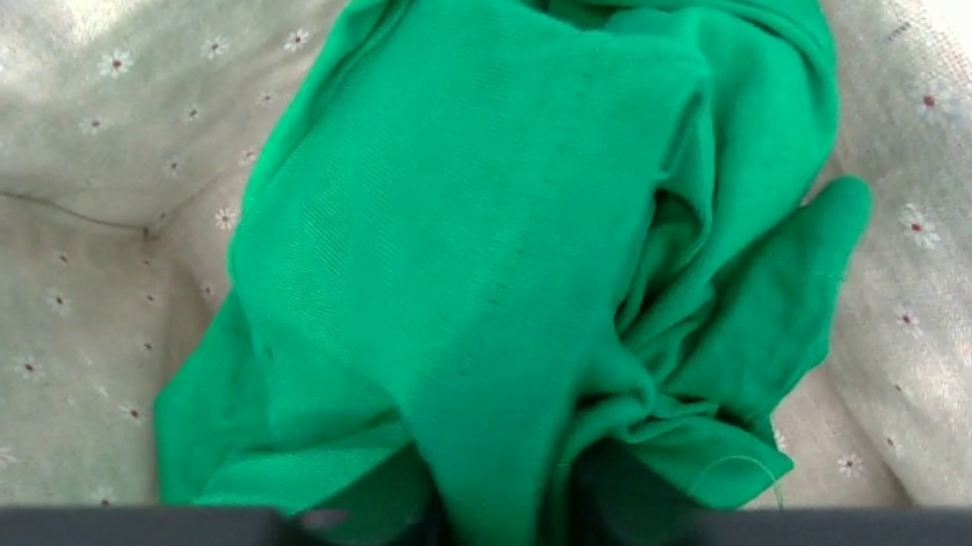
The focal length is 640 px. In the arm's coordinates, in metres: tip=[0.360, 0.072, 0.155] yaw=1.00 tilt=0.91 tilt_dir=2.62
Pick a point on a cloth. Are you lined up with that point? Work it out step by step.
Cloth: at (525, 244)
Going straight down, the gripper lands at: (517, 402)
Error right in the image ~ 0.004 m
Error up in the image ~ 0.029 m
Image right, in the arm's axes = (cos(yaw), sin(yaw)) = (cos(1.00), sin(1.00)) = (0.540, 0.841)
Image up, in the arm's axes = (-sin(yaw), cos(yaw)) = (-0.841, 0.540)
Move = error right * image right + error up * image up = 0.004 * (0.540, 0.841) + 0.029 * (-0.841, 0.540) = (-0.022, 0.019) m
Goal = tip + move = (0.360, 0.072) + (-0.022, 0.019) = (0.338, 0.091) m
Length of the move = sqrt((-0.022)**2 + 0.019**2) = 0.029 m
Lined up (within 0.02 m)? 0.029 >= 0.02, so no
